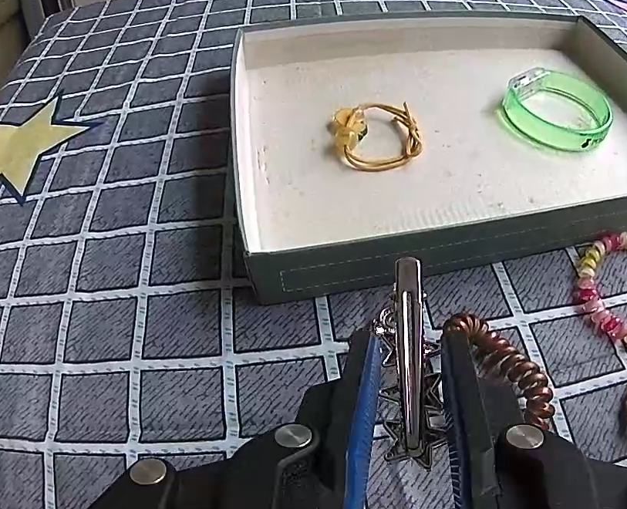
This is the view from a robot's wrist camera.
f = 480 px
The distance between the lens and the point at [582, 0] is 17.0 inches.
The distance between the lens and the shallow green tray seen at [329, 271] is 7.8 inches.
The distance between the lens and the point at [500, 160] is 10.1 inches.
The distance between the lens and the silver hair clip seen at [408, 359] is 4.8 inches.
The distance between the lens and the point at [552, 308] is 7.8 inches.
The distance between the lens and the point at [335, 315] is 8.2 inches.
